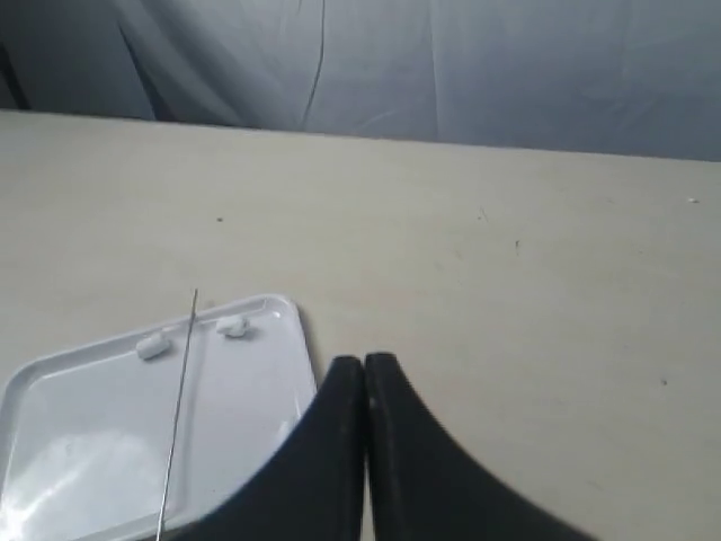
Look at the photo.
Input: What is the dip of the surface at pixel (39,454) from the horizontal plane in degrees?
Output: 0°
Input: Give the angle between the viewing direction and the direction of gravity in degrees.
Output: 49°
